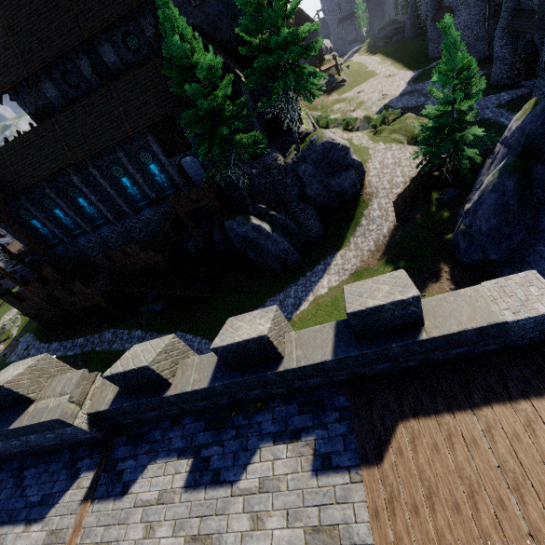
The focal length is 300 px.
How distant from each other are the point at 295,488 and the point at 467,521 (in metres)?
2.86

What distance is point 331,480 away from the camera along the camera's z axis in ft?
18.2

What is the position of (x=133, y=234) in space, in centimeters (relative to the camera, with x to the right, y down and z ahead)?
(-1336, -369, 2938)

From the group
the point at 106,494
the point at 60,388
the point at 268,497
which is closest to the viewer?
the point at 268,497

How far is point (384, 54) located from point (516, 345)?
240ft

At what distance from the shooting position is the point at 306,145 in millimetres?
21514

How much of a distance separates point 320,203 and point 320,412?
834 inches

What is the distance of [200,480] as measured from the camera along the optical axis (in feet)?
21.7

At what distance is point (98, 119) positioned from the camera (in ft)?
77.7

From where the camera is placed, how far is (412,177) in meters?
24.9

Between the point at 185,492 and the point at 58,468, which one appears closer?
the point at 185,492

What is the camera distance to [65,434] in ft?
26.8

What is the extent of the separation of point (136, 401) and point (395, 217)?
2149cm

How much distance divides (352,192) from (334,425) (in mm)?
22222

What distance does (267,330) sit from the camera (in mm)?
6197

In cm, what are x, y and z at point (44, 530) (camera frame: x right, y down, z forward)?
(-552, 626, 738)

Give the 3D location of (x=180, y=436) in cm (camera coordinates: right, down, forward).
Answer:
(-232, 415, 760)

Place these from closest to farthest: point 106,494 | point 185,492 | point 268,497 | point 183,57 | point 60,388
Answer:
point 268,497, point 185,492, point 106,494, point 60,388, point 183,57

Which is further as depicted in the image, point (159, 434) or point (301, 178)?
point (301, 178)

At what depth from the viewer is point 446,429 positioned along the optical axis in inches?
209

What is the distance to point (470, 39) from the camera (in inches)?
1516

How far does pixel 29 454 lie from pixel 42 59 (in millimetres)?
27232

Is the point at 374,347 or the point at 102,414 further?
the point at 102,414
